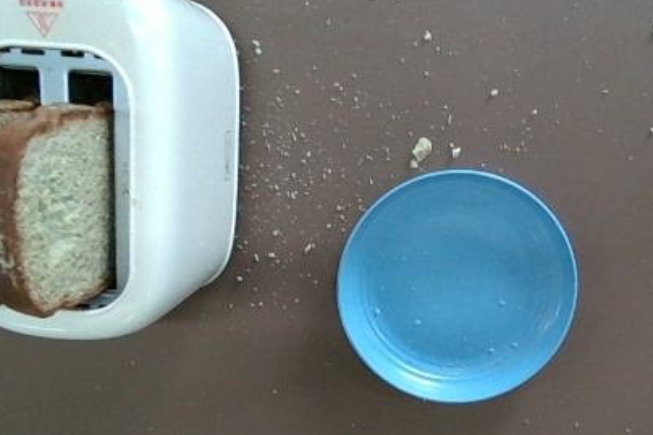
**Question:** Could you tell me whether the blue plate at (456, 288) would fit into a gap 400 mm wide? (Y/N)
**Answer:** Y

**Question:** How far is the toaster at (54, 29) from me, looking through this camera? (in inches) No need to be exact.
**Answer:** I'd say 13 in.

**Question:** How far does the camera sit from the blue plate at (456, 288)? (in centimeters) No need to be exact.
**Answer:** Roughly 53 cm from the viewpoint.

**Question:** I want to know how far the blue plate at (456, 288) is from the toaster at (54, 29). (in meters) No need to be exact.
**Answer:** Looks like 0.34 m.

